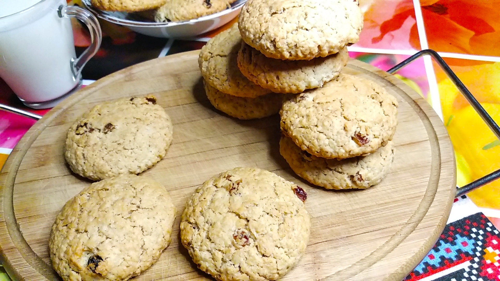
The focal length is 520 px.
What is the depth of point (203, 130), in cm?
40.5
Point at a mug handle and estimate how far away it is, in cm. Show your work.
Location: (93, 32)
Edges: (77, 78), (79, 7)
Size in the image = √((79 − 77)² + (78 − 7)²) = 71 px
Actual size ≈ 6.0 cm
Depth = focal length × actual size / size in the image = 520 × 6.0 / 71 = 43.9 cm
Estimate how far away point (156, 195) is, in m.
0.337
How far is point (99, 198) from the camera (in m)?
0.332
